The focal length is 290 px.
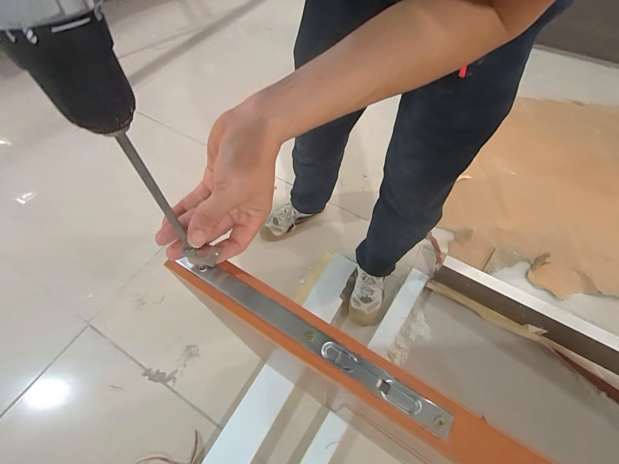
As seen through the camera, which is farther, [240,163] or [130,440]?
[130,440]

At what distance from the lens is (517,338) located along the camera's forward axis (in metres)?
0.975

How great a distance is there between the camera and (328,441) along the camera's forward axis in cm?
75.7

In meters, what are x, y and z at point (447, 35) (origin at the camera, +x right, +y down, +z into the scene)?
(0.119, -0.171, 0.253)

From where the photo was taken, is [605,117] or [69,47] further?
[605,117]

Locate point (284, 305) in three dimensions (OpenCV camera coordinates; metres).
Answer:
(-0.025, 0.072, 0.285)

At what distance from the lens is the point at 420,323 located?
0.947 meters

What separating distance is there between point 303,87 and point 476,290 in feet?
3.139

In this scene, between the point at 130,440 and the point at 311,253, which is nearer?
the point at 130,440

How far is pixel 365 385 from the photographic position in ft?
0.802

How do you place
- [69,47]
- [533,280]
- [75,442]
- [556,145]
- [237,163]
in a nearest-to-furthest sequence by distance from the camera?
[69,47], [237,163], [75,442], [533,280], [556,145]

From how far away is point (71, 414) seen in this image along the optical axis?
31.84 inches

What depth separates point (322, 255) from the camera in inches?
42.51

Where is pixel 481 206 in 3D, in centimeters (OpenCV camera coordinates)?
(71.1, -10.5, 120.7)

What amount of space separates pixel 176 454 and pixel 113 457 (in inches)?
6.40

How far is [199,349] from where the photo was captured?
2.988ft

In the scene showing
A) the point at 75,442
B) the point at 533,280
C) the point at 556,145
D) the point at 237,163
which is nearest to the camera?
the point at 237,163

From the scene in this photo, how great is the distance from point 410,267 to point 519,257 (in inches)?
16.33

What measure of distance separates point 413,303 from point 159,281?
0.879 metres

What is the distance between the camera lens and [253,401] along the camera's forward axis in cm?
80.3

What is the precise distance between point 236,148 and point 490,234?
1166 mm

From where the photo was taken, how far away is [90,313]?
98.0cm

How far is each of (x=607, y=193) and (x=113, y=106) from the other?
1.793m
